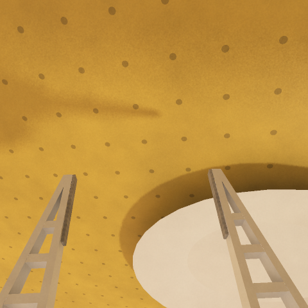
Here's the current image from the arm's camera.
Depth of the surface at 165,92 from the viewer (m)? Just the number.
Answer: 0.144
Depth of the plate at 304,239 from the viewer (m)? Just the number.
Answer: 0.197
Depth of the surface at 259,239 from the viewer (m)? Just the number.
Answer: 0.099
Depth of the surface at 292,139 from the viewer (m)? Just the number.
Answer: 0.151
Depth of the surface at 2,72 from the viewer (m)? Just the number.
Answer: 0.149
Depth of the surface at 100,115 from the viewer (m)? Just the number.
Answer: 0.159
